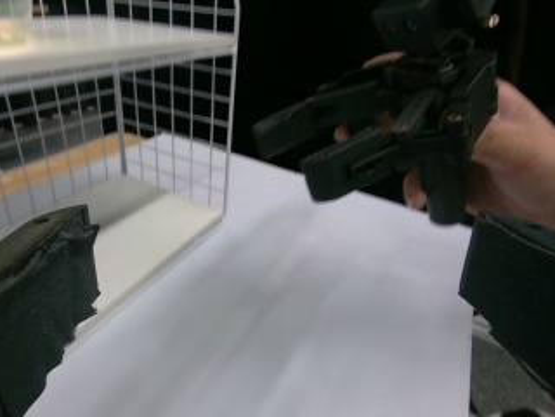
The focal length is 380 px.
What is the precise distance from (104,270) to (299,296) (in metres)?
0.17

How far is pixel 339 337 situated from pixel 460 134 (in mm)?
197

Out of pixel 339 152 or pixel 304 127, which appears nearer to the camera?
pixel 339 152

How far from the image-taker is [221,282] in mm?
349

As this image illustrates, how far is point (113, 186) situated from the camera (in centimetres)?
44.1

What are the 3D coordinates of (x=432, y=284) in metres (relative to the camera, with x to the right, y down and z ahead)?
(0.154, 0.075, 0.391)

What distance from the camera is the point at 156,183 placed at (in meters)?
0.49

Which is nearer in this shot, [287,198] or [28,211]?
[28,211]

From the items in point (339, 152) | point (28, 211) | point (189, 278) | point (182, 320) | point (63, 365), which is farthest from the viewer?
point (28, 211)

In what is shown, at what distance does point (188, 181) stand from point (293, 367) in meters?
0.30

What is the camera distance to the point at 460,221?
0.892 feet

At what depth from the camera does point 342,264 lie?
0.40 metres

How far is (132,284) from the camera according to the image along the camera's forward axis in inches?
12.21

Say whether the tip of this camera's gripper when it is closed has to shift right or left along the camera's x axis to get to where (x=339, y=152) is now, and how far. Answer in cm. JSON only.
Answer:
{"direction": "right", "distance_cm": 2.9}

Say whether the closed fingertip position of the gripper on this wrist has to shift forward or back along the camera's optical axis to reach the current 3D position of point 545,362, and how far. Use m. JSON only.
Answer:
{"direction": "back", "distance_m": 0.040}

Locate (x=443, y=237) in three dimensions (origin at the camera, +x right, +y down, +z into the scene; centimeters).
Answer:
(19.8, 3.4, 47.2)

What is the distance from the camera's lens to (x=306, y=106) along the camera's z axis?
0.26m

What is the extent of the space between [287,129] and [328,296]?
0.17 m

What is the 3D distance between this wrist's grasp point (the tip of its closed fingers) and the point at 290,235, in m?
0.32

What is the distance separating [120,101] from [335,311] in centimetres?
35.0

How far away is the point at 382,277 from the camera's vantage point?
1.281ft

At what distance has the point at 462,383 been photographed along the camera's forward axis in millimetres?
294

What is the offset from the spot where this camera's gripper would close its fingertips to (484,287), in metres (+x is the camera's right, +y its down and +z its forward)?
(0.046, 0.010, -0.027)

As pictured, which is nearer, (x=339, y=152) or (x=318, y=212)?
(x=339, y=152)

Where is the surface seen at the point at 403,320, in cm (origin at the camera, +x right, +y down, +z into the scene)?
(11.0, 9.9, 34.2)

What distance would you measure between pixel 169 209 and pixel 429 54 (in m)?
0.30

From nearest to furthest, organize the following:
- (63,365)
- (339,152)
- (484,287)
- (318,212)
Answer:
(484,287) → (339,152) → (63,365) → (318,212)
